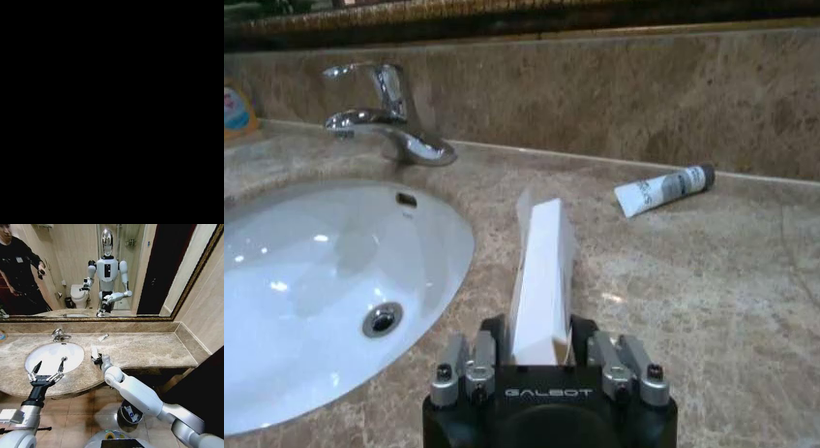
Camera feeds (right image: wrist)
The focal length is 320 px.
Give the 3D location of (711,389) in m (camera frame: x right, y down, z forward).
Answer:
(0.117, 0.077, 0.193)

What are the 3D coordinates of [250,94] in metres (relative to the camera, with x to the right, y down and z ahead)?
(-0.695, -0.248, 0.802)

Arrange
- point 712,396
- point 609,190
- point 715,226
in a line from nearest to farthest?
point 712,396, point 715,226, point 609,190

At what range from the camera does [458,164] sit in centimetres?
50.0

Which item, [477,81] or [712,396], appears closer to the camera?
[712,396]

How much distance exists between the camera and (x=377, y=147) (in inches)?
22.53

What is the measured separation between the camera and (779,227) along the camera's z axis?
30.7cm

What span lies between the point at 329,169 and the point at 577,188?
42.3cm

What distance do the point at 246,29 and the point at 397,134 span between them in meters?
0.496

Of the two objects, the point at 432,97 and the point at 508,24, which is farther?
the point at 432,97

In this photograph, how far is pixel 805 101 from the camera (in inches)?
13.19

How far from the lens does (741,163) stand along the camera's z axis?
0.379 m

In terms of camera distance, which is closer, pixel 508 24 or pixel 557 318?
pixel 557 318

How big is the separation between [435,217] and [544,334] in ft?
0.840

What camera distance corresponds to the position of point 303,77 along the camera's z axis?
68.3cm

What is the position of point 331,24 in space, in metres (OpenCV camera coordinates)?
(-0.335, -0.263, 0.552)

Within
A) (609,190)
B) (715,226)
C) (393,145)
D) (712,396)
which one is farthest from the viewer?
(393,145)

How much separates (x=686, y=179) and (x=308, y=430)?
38.3 cm

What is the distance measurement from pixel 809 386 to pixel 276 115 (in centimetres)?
103.3

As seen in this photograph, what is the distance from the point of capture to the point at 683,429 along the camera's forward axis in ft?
0.587

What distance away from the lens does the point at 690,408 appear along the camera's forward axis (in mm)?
186

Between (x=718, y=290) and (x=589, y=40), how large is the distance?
279 mm

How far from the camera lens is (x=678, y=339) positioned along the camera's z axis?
0.224 metres
